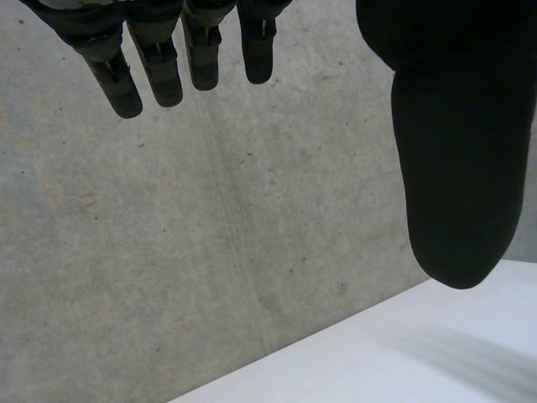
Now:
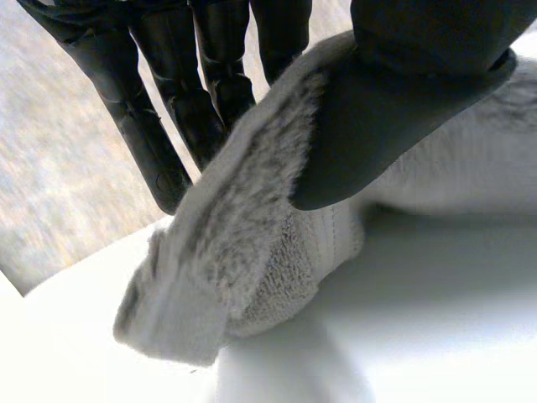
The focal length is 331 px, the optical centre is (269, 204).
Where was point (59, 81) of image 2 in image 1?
[58, 285]
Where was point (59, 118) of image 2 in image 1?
[47, 318]
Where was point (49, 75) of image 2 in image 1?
[51, 280]
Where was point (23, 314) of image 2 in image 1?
out of view
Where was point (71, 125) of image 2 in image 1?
[56, 325]
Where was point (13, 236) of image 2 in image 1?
out of view
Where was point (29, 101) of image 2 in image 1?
[25, 302]
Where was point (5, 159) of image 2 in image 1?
out of view
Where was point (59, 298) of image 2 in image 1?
out of view
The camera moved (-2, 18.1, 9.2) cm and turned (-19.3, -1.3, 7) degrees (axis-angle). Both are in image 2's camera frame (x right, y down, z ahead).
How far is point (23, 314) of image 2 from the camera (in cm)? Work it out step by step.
In image 1: out of view, so can't triangulate
Depth ≈ 47.5 cm
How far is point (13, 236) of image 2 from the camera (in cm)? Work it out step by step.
In image 1: out of view, so can't triangulate
Depth ≈ 54.5 cm
